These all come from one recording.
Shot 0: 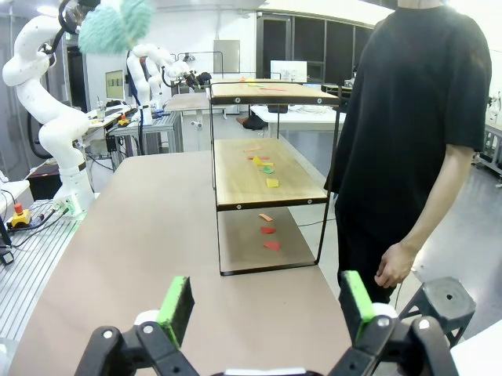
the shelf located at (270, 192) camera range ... 523 millimeters.
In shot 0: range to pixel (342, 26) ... 6918 millimeters.
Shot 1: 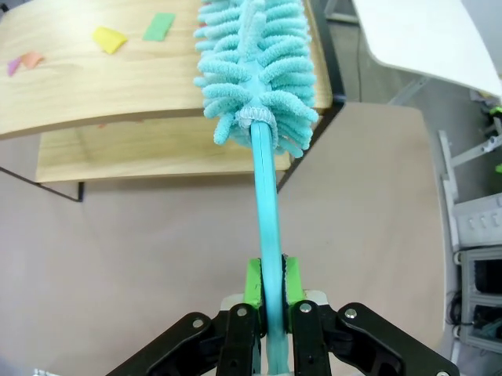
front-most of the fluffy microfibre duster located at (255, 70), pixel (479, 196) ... The fluffy microfibre duster located at (255, 70).
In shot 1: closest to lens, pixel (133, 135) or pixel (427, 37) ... Pixel (133, 135).
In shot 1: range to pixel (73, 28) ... 205 millimeters.
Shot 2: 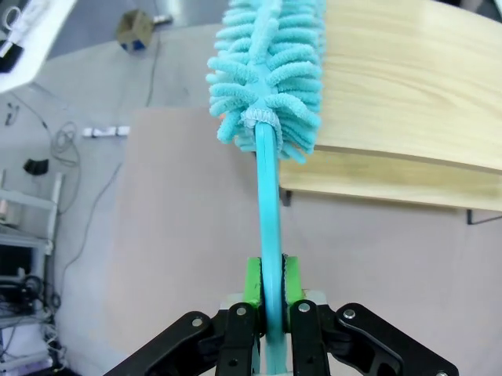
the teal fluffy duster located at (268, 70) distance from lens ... 139 millimeters.
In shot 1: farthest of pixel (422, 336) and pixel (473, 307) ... Pixel (473, 307).
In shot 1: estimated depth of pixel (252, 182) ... 549 millimeters.
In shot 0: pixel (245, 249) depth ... 617 millimeters.
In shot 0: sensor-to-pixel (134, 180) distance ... 1037 millimeters.
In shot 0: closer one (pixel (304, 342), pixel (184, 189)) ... Pixel (304, 342).
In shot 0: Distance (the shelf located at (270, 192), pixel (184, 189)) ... 473 millimeters.
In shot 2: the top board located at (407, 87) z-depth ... 210 millimeters.
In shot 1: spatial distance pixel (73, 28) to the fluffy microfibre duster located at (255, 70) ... 222 millimeters.
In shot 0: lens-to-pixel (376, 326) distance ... 91 millimeters.
